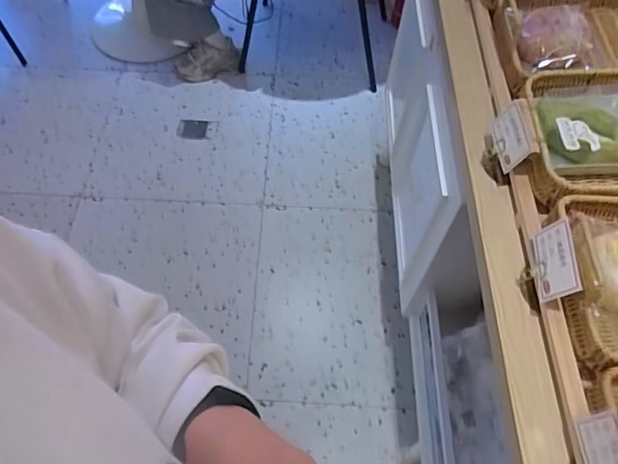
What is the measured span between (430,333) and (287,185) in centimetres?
78.0

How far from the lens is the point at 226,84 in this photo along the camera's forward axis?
74.07 inches

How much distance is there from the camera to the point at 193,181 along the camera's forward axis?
1667 millimetres

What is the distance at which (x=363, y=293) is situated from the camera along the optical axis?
1.483 m

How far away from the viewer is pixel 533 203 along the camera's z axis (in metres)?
0.684

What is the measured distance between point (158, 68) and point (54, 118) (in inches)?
17.15

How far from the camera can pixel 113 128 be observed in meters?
1.788

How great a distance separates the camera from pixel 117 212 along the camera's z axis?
163.7cm

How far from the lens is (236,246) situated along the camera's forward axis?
5.047 feet

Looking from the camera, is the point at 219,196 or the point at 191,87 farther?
the point at 191,87

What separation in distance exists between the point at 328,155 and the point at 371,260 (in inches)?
16.34

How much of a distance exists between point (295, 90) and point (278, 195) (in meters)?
0.512

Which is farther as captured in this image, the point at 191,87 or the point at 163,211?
the point at 191,87

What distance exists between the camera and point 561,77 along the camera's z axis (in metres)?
0.734

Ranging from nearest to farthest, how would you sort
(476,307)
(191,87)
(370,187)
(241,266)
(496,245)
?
(496,245) → (476,307) → (241,266) → (370,187) → (191,87)

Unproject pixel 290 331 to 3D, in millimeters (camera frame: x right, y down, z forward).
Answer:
(-58, 286, 1480)

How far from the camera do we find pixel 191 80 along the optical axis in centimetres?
193.1

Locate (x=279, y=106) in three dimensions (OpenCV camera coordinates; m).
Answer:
(-0.113, -0.468, 1.850)

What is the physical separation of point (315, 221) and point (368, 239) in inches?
6.91

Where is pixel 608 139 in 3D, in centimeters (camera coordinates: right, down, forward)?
(38.4, -12.0, 67.3)

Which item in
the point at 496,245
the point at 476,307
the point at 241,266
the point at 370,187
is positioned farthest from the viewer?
the point at 370,187

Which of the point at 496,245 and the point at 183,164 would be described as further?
the point at 183,164

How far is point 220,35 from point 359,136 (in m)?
0.650
